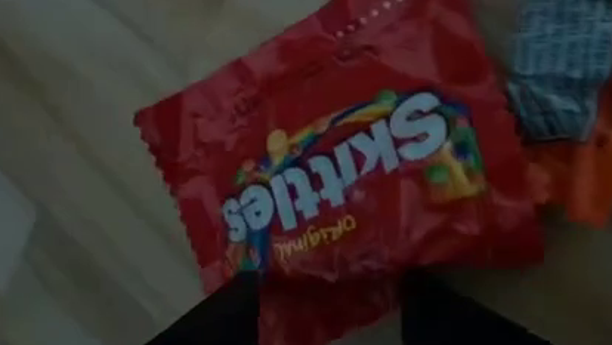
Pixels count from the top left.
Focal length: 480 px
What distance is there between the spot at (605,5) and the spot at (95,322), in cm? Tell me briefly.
The spot at (605,5) and the spot at (95,322) sit about 14.8cm from each other.

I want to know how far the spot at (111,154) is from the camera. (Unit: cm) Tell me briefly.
The range from the camera to the spot at (111,154) is 13.5cm.

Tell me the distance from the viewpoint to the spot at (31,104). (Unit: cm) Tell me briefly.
The camera sees the spot at (31,104) at a depth of 14.9cm.

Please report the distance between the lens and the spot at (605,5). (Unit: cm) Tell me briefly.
The camera sees the spot at (605,5) at a depth of 7.5cm.

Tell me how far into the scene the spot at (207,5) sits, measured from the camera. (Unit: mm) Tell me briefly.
Looking through the camera, the spot at (207,5) is about 118mm away.

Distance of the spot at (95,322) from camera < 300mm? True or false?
True.

